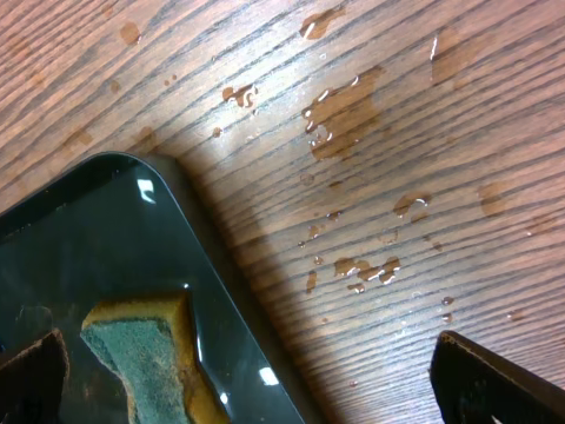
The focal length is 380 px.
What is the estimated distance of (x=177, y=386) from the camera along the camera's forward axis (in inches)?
7.85

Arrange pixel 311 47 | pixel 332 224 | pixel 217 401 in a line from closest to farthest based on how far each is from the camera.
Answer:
pixel 311 47 → pixel 332 224 → pixel 217 401

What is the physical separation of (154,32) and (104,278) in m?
0.137

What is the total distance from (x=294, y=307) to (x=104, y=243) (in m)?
0.113

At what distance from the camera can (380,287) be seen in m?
0.205

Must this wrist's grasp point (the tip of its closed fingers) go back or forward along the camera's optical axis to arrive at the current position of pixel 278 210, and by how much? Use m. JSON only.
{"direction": "forward", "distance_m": 0.102}

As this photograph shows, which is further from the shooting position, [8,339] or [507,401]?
[8,339]

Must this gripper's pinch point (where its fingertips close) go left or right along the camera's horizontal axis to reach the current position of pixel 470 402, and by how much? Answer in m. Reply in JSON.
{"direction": "right", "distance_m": 0.049}

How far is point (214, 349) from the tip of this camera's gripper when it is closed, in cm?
13.8

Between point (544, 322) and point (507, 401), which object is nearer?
point (507, 401)

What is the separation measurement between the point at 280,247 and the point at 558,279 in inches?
5.32

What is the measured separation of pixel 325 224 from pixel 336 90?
0.214ft

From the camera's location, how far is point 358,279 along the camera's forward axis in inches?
8.05

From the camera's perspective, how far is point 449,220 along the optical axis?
0.192 m

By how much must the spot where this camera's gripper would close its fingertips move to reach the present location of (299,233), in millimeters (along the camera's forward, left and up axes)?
(105, -17, 23)

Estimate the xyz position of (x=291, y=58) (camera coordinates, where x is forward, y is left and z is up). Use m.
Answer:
(0.175, -0.004, 0.070)

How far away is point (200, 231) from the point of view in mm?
168

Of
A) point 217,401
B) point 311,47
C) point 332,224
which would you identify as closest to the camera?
point 311,47

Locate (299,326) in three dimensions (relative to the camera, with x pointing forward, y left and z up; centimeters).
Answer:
(21.6, -0.9, -6.4)

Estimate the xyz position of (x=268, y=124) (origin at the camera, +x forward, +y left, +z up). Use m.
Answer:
(0.185, 0.007, 0.042)

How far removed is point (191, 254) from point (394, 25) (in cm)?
14.7

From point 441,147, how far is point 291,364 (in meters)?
0.140

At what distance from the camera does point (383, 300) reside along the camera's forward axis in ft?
0.679

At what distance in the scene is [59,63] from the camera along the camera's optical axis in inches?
7.20

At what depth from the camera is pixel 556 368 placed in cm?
21.1

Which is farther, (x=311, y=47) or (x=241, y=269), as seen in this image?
(x=241, y=269)

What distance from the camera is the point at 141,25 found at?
0.574 ft
